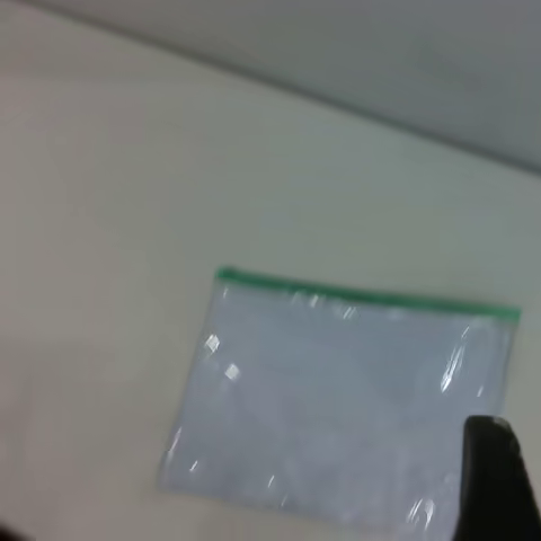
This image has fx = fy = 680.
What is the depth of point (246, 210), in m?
0.756
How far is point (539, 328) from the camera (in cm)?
67.2
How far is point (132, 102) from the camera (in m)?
0.826
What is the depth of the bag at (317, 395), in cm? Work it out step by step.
True span ≈ 27.6 cm
Opposite edges: (190, 370), (463, 425)
Span in the image = √((463 - 190)² + (425 - 370)²) = 278 px
Distance = focal length × true span / span in the image = 680 × 27.6 / 278 = 67.5 cm
